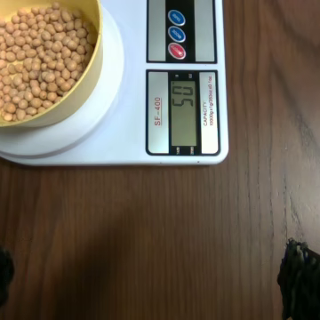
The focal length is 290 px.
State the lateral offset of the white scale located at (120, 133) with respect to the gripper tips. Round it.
left 2 cm
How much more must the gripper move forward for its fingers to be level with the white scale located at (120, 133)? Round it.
13 cm
